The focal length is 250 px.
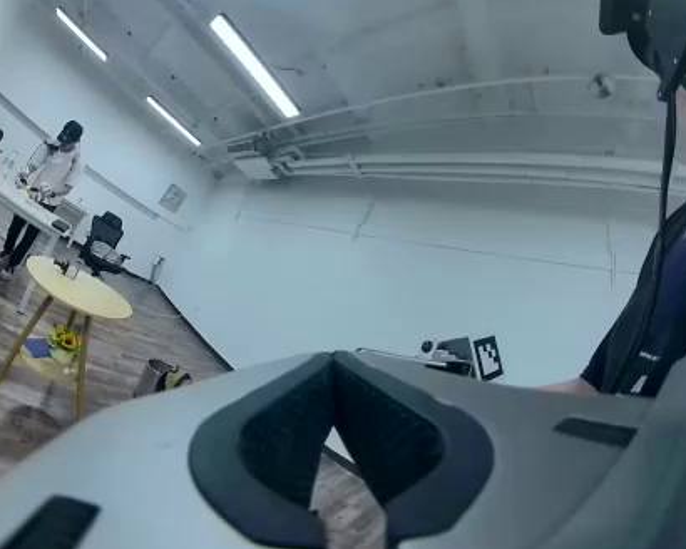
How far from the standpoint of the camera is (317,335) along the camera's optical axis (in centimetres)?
284.9

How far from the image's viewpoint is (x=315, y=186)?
3.778 meters

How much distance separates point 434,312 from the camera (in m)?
2.349

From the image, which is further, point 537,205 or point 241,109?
point 241,109

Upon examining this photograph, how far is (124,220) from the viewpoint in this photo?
14.216ft

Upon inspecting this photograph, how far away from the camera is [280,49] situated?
232.3 centimetres

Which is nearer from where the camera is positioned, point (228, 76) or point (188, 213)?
point (228, 76)

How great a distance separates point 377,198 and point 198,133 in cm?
394.9

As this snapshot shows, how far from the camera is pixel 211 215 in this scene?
5114mm

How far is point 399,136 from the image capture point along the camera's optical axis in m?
3.097

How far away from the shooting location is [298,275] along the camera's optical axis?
10.784 ft

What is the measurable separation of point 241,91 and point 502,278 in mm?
3987

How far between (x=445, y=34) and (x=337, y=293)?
9.972ft

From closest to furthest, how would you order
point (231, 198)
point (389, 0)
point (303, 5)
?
1. point (389, 0)
2. point (303, 5)
3. point (231, 198)

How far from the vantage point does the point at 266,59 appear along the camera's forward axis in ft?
8.225

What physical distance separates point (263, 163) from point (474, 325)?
12.292 feet

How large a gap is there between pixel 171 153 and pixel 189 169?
1.949 feet

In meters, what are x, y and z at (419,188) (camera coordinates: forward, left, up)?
(2.857, -0.933, 1.019)

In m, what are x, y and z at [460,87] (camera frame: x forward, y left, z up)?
(1.574, -0.981, 1.457)

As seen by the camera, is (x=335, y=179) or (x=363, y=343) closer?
(x=363, y=343)

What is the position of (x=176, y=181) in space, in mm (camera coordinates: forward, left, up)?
(4928, 3900, 2022)

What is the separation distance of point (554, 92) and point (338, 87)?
8.601 ft

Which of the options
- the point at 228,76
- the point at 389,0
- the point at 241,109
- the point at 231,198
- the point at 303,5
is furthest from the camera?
the point at 231,198
